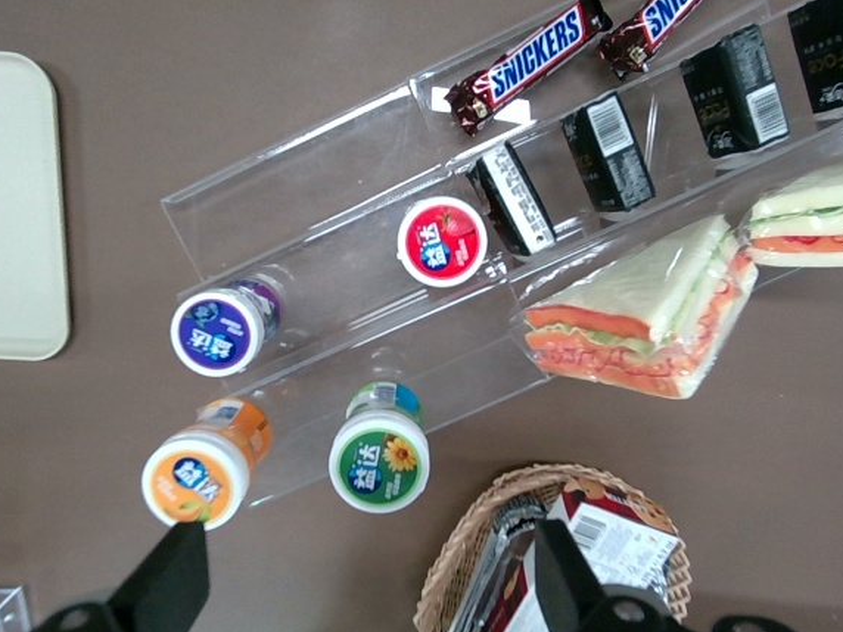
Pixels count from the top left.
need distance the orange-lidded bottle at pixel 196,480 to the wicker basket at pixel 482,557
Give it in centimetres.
I'd say 28.9 cm.
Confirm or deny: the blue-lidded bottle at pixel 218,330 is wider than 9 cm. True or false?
false
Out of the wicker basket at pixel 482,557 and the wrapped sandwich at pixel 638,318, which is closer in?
Closer: the wrapped sandwich
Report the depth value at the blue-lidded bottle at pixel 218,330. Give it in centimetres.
35.5 cm, roughly.
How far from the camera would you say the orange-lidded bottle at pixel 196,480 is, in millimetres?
Roughly 307 mm.
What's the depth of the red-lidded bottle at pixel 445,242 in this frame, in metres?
Roughly 0.348 m.
